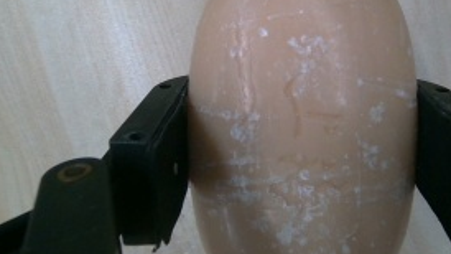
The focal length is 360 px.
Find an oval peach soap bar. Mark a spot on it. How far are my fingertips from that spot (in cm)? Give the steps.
Where the fingertips would meet: pixel (290, 101), depth ≈ 11.2 cm
Oval peach soap bar: pixel (303, 86), depth ≈ 6.6 cm
Forward = object depth - fingertip depth = 6.6 - 11.2 = -4.6 cm
Right of the fingertips ≈ -0.1 cm
Down from the fingertips ≈ -0.6 cm
Straight-line distance = √(forward² + right² + down²) = √((-4.6)² + (-0.1)² + (-0.6)²) = 4.6 cm
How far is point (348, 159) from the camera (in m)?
0.066
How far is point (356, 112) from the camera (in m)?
0.066
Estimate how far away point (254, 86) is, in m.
0.068
